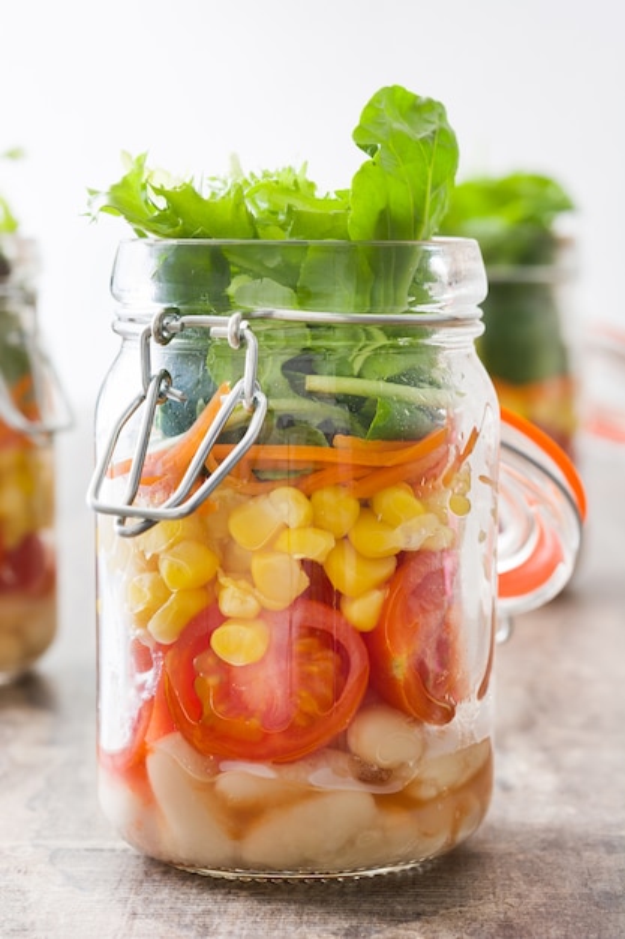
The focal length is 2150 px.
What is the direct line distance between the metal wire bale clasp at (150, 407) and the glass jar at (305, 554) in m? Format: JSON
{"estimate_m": 0.044}
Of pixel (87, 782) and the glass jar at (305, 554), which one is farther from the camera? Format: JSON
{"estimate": "pixel (87, 782)"}
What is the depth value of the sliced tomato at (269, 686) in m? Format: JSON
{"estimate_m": 0.445}
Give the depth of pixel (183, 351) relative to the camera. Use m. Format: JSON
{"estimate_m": 0.456}
